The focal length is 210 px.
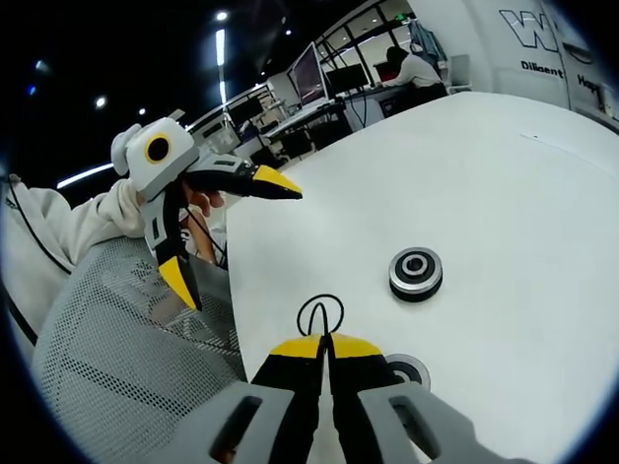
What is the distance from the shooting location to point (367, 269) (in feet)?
0.604

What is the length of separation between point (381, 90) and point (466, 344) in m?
2.224

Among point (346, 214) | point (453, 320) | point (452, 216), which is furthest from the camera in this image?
point (346, 214)

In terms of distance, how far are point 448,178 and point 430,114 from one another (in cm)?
41.3

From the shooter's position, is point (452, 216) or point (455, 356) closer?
point (455, 356)

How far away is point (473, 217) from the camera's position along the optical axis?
0.163 meters

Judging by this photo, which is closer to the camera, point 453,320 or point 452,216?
point 453,320

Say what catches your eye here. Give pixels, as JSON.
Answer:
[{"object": "rings", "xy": [320, 314]}]

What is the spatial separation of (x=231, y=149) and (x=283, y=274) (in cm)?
485.9

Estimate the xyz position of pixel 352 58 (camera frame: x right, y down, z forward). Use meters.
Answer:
(0.799, -3.447, 3.014)

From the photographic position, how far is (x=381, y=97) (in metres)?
1.618

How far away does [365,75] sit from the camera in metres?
2.097

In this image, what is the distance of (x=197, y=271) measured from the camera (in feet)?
0.873

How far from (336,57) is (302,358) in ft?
16.363

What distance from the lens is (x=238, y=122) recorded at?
9.973ft

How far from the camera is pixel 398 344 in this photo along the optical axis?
0.119 meters

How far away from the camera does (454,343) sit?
0.097m

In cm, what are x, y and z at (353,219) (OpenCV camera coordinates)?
(5.4, -1.6, 25.1)
